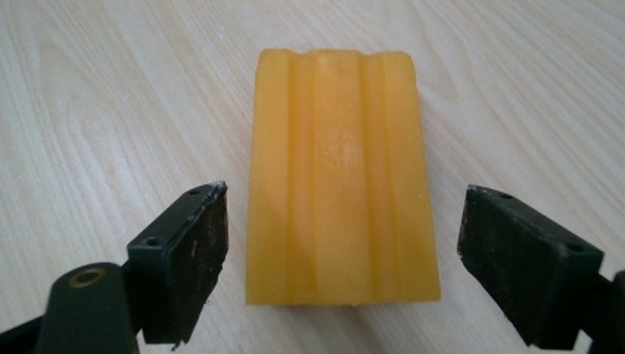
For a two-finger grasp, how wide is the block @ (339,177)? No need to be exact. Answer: 7cm.
